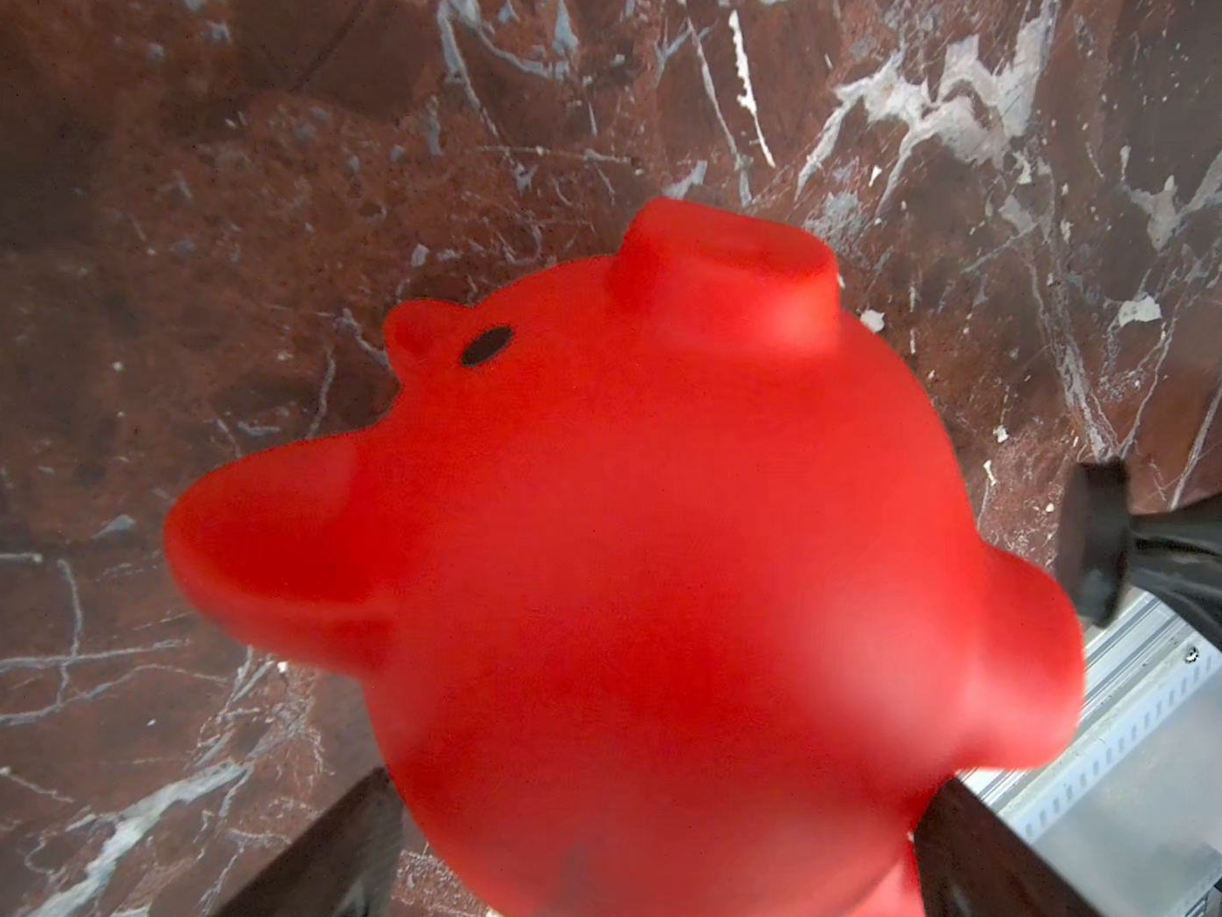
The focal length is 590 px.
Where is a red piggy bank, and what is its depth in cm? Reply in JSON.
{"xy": [672, 612], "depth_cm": 6.9}
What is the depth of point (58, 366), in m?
0.108
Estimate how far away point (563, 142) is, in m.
0.128
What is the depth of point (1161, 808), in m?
0.437
